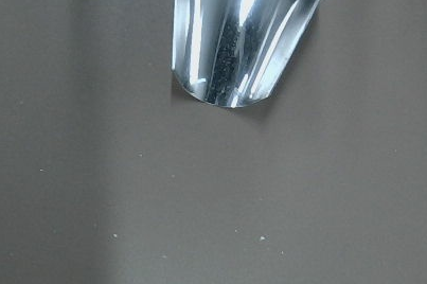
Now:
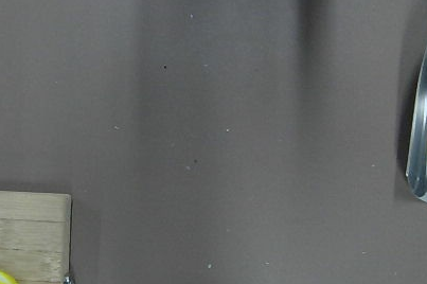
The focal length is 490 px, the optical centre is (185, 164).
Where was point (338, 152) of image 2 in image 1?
[114, 50]
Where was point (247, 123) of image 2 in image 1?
[17, 19]
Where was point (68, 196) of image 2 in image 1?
out of view
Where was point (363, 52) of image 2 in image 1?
out of view
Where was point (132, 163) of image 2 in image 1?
out of view
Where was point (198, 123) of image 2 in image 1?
out of view
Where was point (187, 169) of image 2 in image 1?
out of view
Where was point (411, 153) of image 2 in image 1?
[181, 47]
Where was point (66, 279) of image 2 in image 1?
out of view
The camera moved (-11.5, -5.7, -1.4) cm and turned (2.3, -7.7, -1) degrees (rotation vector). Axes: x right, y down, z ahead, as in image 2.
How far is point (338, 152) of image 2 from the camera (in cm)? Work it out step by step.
Same point in image 1: (114, 50)
Lens distortion: small
With the camera's turn undone = (114, 50) rotated by (-2.3, 7.7, 1) degrees = (182, 71)
Shift in x = 182 - 338 = -156 px
Pixels from centre = 182 - 185 = -3 px
Depth = (focal length × move right - pixels from centre × move ahead) / shift = (490 × (-11.5) - (-3) × (-1.4)) / (-156) = (-5635 - 4.2) / (-156) = -5639.2 / (-156) = 36.1 cm
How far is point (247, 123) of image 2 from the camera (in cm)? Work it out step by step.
Same point in image 1: (17, 19)
Lens distortion: small
With the camera's turn undone = (17, 19) rotated by (-2.3, 7.7, 1) degrees = (91, 43)
Shift in x = 91 - 247 = -156 px
Pixels from centre = 91 - 185 = -94 px
Depth = (focal length × move right - pixels from centre × move ahead) / shift = (490 × (-11.5) - (-94) × (-1.4)) / (-156) = (-5635 - 131.6) / (-156) = -5766.6 / (-156) = 37.0 cm
